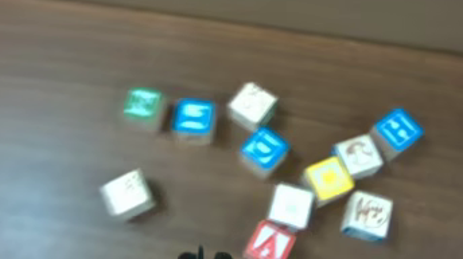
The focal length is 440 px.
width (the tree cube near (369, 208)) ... 3.4 cm.
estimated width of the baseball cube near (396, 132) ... 3.8 cm.
